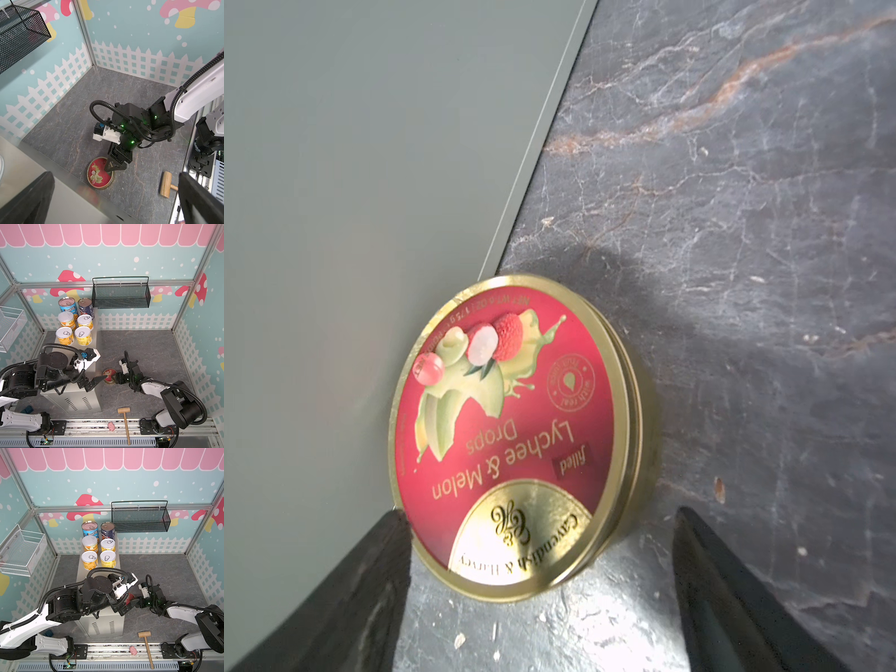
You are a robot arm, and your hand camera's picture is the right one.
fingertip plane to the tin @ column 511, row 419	3 centimeters
